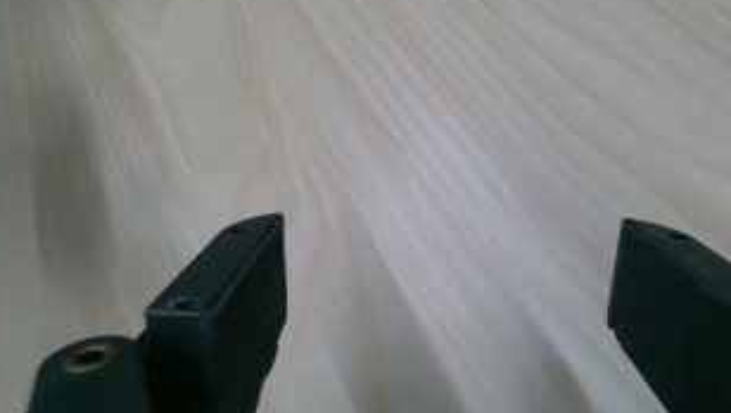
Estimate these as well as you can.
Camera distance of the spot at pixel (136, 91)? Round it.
About 19 cm from the camera.
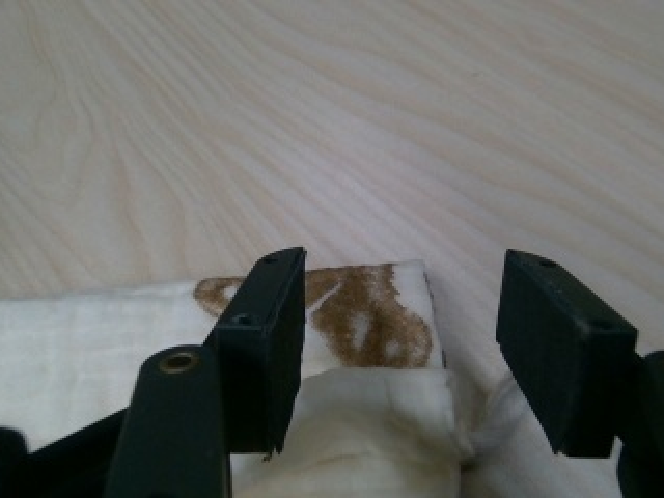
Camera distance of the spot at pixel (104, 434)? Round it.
About 7 cm from the camera.
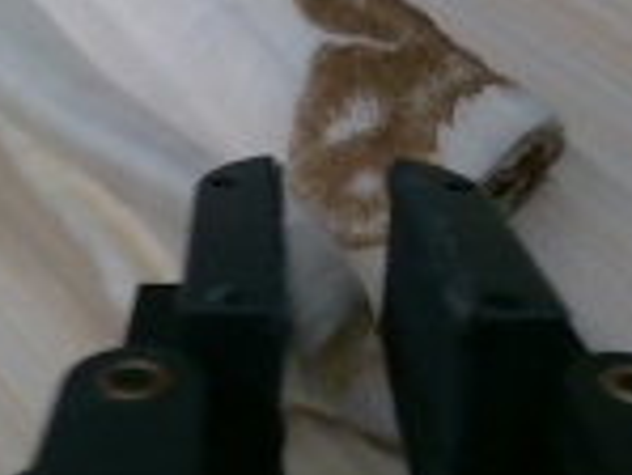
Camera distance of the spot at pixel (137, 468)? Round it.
About 6 cm from the camera.
